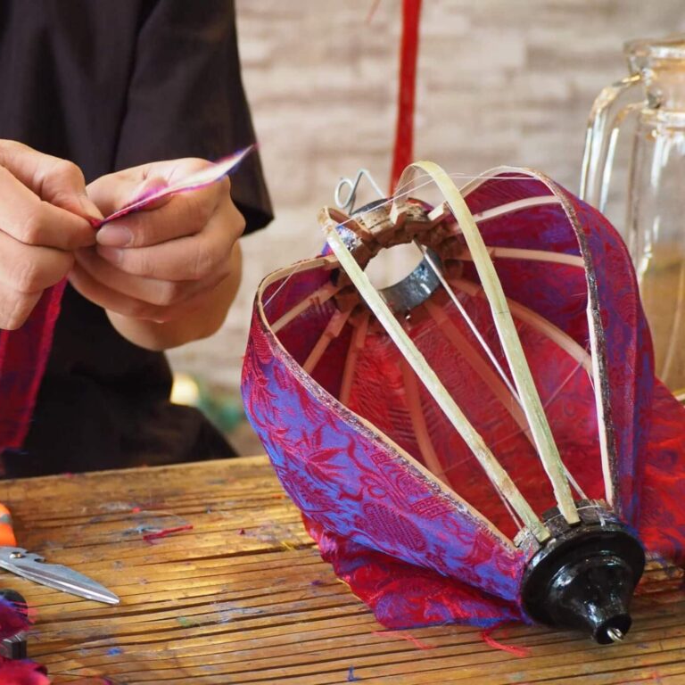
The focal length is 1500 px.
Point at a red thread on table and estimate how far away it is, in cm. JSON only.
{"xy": [403, 637], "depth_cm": 84.6}
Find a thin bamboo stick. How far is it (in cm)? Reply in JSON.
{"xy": [504, 337], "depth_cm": 82.9}
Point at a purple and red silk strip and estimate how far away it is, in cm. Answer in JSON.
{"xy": [39, 340], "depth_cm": 102.0}
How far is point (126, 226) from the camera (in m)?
0.92
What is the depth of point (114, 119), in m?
1.21
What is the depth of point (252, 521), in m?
0.99
